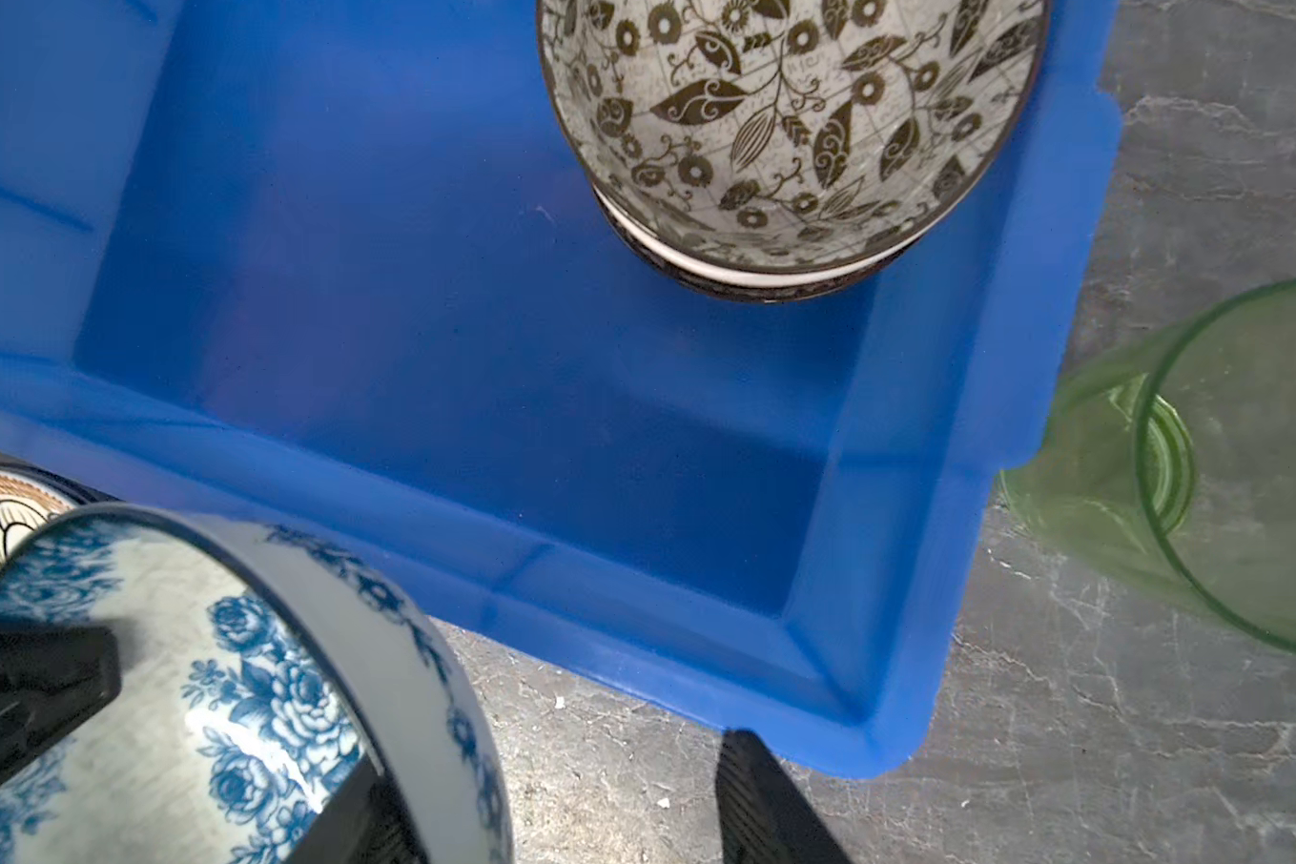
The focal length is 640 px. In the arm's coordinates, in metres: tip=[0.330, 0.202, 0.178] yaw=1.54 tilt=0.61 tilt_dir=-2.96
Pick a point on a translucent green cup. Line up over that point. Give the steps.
Translucent green cup: pixel (1266, 465)
Where the gripper would land: (601, 664)
Error right in the image ≈ 0.228 m
Error up in the image ≈ 0.049 m
Image right, in the arm's axes = (cos(yaw), sin(yaw)) = (cos(1.54), sin(1.54)) = (0.031, 1.000)
Image up, in the arm's axes = (-sin(yaw), cos(yaw)) = (-1.000, 0.031)
Move = error right * image right + error up * image up = 0.228 * (0.031, 1.000) + 0.049 * (-1.000, 0.031) = (-0.042, 0.230) m
Target = tip + move = (0.330, 0.202) + (-0.042, 0.230) = (0.288, 0.432) m
Distance to move = sqrt((-0.042)^2 + 0.230^2) = 0.234 m
Lined up before moving (within 0.02 m)? 0.234 >= 0.02, so no
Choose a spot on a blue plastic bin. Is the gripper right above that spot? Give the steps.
Blue plastic bin: pixel (212, 242)
Where the gripper would land: (601, 664)
Error right in the image ≈ -0.184 m
Error up in the image ≈ 0.147 m
Image right, in the arm's axes = (cos(yaw), sin(yaw)) = (cos(1.54), sin(1.54)) = (0.031, 1.000)
Image up, in the arm's axes = (-sin(yaw), cos(yaw)) = (-1.000, 0.031)
Move = error right * image right + error up * image up = -0.184 * (0.031, 1.000) + 0.147 * (-1.000, 0.031) = (-0.153, -0.179) m
Target = tip + move = (0.330, 0.202) + (-0.153, -0.179) = (0.177, 0.023) m
Distance to move = sqrt((-0.153)^2 + (-0.179)^2) = 0.235 m
Lined up (within 0.02 m)? 0.235 >= 0.02, so no
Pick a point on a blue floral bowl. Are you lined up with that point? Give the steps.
Blue floral bowl: pixel (148, 794)
Where the gripper would land: (601, 664)
Error right in the image ≈ -0.100 m
Error up in the image ≈ -0.023 m
Image right, in the arm's axes = (cos(yaw), sin(yaw)) = (cos(1.54), sin(1.54)) = (0.031, 1.000)
Image up, in the arm's axes = (-sin(yaw), cos(yaw)) = (-1.000, 0.031)
Move = error right * image right + error up * image up = -0.100 * (0.031, 1.000) + (-0.023) * (-1.000, 0.031) = (0.020, -0.101) m
Target = tip + move = (0.330, 0.202) + (0.020, -0.101) = (0.350, 0.101) m
Distance to move = sqrt(0.020^2 + (-0.101)^2) = 0.103 m
Lined up (within 0.02 m)? 0.103 >= 0.02, so no
